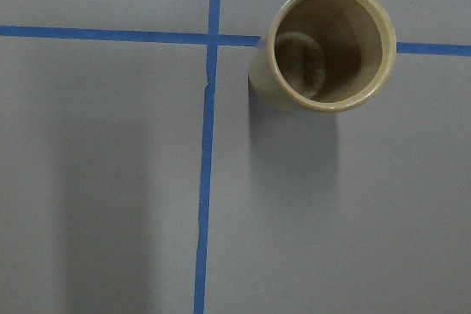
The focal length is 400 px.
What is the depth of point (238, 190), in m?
0.390
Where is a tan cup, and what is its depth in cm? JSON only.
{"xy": [326, 45], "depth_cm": 36.5}
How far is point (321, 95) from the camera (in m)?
0.364
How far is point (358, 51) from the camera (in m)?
0.300
